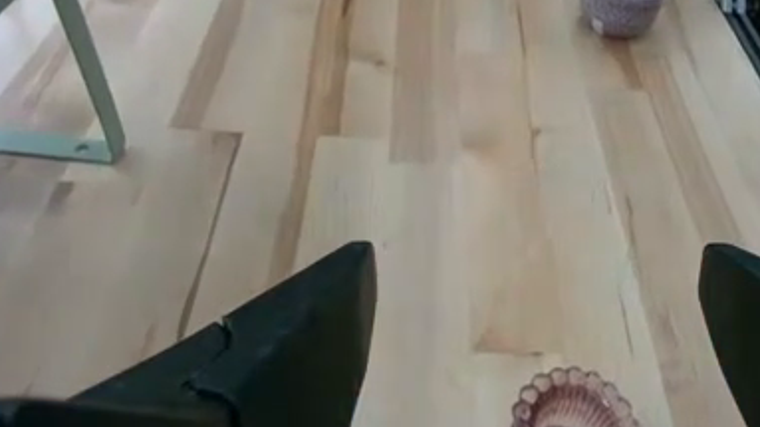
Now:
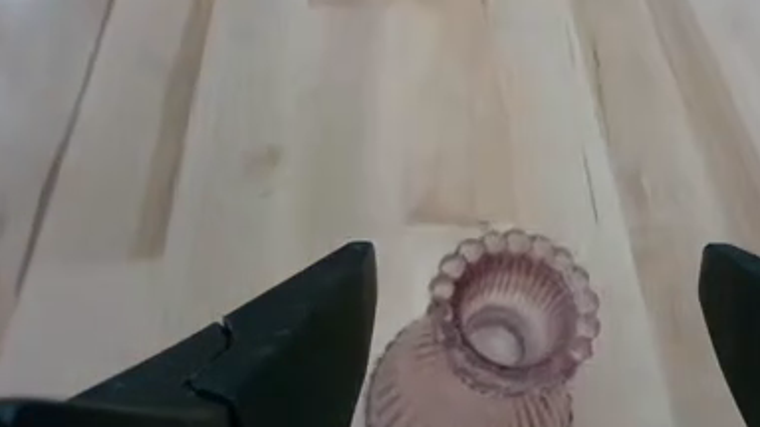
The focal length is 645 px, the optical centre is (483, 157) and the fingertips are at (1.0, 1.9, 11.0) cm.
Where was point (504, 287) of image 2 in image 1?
[564, 412]
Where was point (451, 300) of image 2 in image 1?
[528, 421]
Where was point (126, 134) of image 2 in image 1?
[245, 271]
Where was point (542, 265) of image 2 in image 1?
[595, 395]
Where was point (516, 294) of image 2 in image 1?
[574, 418]
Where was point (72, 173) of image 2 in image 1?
[203, 303]
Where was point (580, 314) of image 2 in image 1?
out of view
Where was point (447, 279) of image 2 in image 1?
[525, 404]
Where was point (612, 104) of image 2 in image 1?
[644, 251]
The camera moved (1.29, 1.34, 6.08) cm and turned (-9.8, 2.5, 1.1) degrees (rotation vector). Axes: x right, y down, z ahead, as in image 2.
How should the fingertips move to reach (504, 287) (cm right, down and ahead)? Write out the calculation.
Match in image 1: (564, 412)
Lens distortion: small
Corrected for the turn = (564, 412) rotated by (9.8, -2.5, -1.1) degrees = (536, 289)
Parallax in x = 536 - 504 = 32 px
Pixels from centre = 536 - 483 = 53 px
Depth = (focal length * move right - pixels from centre * move ahead) / parallax = (645 * 1.29 - 53 * 6.08) / 32 = (832.05 - 322.24) / 32 = 509.81 / 32 = 15.9 cm
Right of the camera = (x - centre x) * depth / focal length = (504 - 483) * 15.9 / 645 = 0.5 cm
Down from the camera = (y - centre y) * depth / focal length = (287 - 157) * 15.9 / 645 = 3.2 cm
From the fingertips = (right, down, depth) - fingertips = (0.5, 3.2, 15.9) - (1.0, 1.9, 11.0) = (-0.5, 1.3, 4.9) cm
Between the fingers? no
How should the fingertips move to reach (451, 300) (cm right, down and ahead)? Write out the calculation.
Match in image 1: (528, 421)
Lens distortion: small
Corrected for the turn = (528, 421) rotated by (9.8, -2.5, -1.1) degrees = (502, 299)
Parallax in x = 502 - 451 = 51 px
Pixels from centre = 502 - 483 = 19 px
Depth = (focal length * move right - pixels from centre * move ahead) / parallax = (645 * 1.29 - 19 * 6.08) / 51 = (832.05 - 115.52) / 51 = 716.53 / 51 = 14.0 cm
Right of the camera = (x - centre x) * depth / focal length = (451 - 483) * 14.0 / 645 = -0.7 cm
Down from the camera = (y - centre y) * depth / focal length = (300 - 157) * 14.0 / 645 = 3.1 cm
From the fingertips = (right, down, depth) - fingertips = (-0.7, 3.1, 14.0) - (1.0, 1.9, 11.0) = (-1.7, 1.2, 3.0) cm
Between the fingers? no
